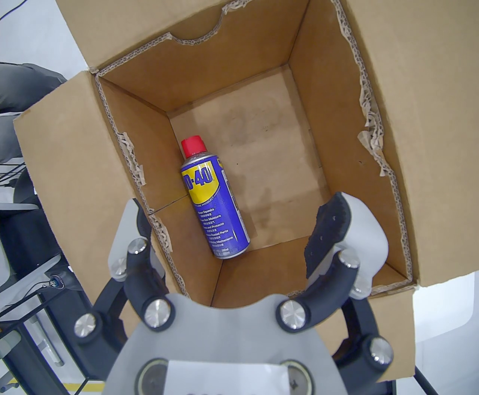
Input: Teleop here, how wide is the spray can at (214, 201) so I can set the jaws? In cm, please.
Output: approximately 6.1 centimetres
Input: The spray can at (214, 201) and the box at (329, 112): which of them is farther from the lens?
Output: the spray can
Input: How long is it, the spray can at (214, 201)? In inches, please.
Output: approximately 7.6 inches
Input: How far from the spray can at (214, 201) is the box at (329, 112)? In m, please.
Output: approximately 0.189 metres
